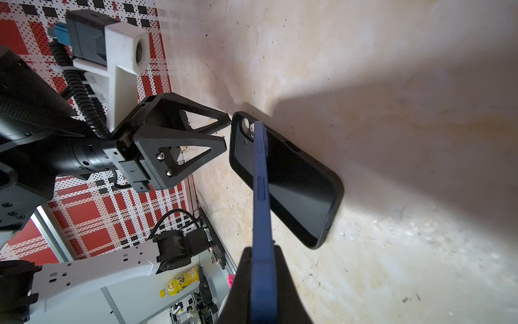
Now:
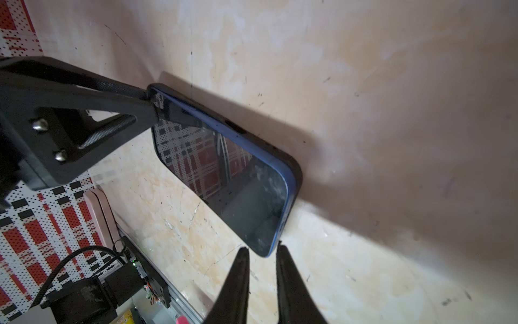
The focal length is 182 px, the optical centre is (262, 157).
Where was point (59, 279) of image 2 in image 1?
[160, 227]
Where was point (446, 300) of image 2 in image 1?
[405, 298]
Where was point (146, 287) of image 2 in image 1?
[211, 249]
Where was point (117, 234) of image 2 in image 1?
[196, 205]
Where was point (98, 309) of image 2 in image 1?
[181, 253]
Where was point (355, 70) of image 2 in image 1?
[344, 123]
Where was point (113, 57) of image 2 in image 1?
[209, 84]
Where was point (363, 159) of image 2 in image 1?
[350, 181]
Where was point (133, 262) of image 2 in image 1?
[204, 228]
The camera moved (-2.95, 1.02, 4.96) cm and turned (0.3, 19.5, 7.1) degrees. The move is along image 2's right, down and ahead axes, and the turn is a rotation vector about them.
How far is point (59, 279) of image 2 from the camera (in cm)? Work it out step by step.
Same point in image 1: (160, 227)
Lens distortion: small, but non-square pixels can throw off triangulation
Depth by eye ≈ 54.8 cm
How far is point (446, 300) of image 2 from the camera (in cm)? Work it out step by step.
Same point in image 1: (405, 298)
Lens distortion: small, but non-square pixels can throw off triangulation
Depth by eye ≈ 8.1 cm
